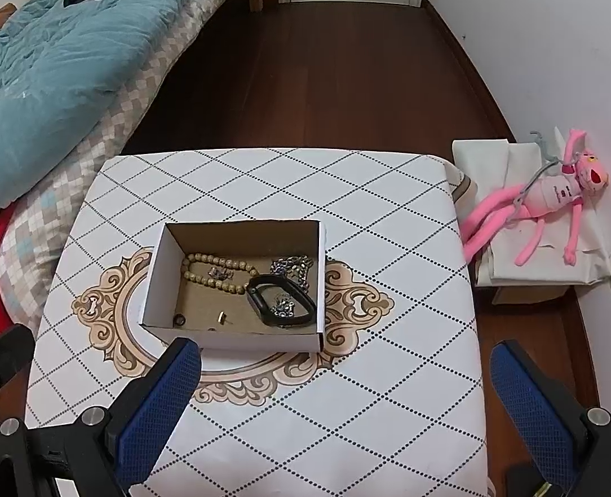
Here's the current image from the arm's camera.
Prompt: What's the distance between the spot at (302, 317) and the spot at (198, 10) in mm? Roughly is fine.
Response: Around 1054 millimeters

Prompt: Report the point-to-point distance between the spot at (239, 357) and the spot at (236, 134). In mm, please. Roughly is fine.
Response: Around 987 millimeters

Prompt: depth of the spot at (198, 10)
In mm, please. Roughly is fine.
Response: Around 893 millimeters

